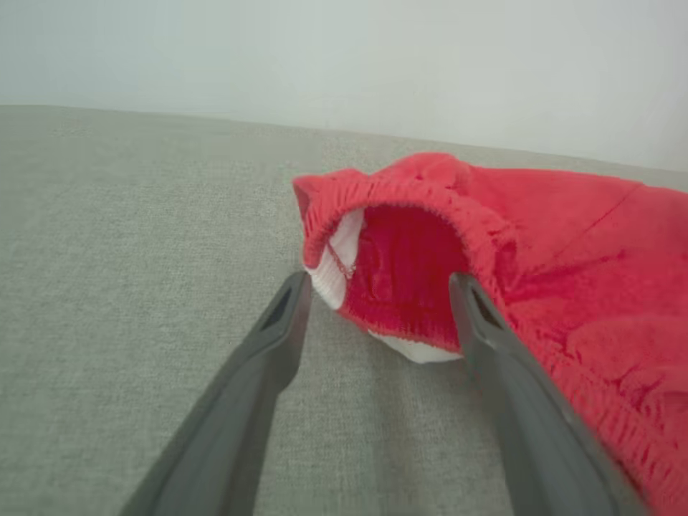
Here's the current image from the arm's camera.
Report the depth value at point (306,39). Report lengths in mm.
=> Point (306,39) sits about 436 mm away.
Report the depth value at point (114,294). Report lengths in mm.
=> Point (114,294) sits about 165 mm away.
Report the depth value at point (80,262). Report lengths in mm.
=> Point (80,262) sits about 176 mm away.
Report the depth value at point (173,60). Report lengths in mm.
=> Point (173,60) sits about 442 mm away.
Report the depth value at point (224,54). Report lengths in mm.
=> Point (224,54) sits about 441 mm away.
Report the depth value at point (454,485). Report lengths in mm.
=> Point (454,485) sits about 124 mm away.
